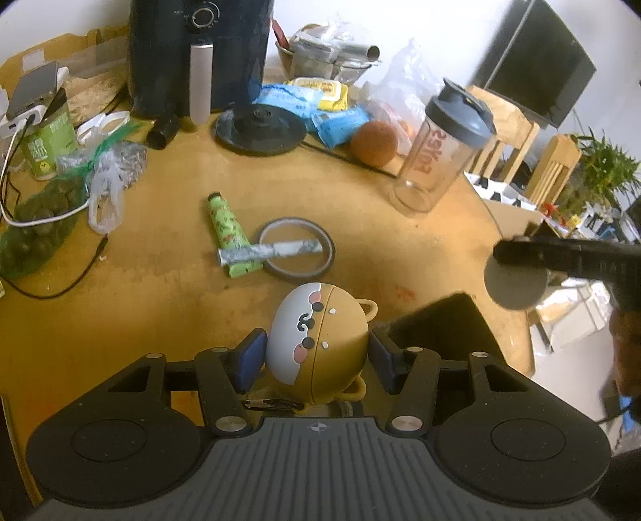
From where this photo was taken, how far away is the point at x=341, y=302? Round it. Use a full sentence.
The point at x=341, y=302 has a depth from the camera of 0.12 metres.
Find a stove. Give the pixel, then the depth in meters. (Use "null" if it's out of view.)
null
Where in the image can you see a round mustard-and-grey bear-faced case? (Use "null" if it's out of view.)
x=321, y=341
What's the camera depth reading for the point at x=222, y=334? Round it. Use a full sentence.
The point at x=222, y=334 has a depth from the camera of 0.18 metres.
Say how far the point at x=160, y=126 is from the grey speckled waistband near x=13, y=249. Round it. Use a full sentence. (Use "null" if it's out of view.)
null
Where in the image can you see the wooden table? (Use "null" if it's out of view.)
x=160, y=321
